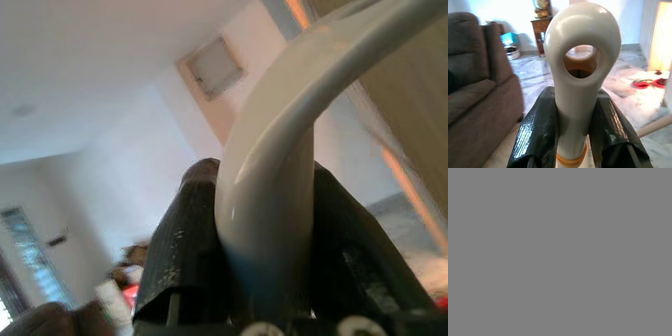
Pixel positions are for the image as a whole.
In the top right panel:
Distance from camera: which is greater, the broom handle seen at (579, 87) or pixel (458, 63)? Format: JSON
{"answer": "pixel (458, 63)"}
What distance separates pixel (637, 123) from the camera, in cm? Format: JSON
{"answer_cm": 100.5}
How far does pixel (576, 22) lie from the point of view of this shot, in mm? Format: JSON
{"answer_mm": 69}
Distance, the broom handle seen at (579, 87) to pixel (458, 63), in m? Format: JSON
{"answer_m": 0.920}
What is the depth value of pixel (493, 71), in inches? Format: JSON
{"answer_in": 34.3}
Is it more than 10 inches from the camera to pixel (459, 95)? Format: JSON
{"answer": true}
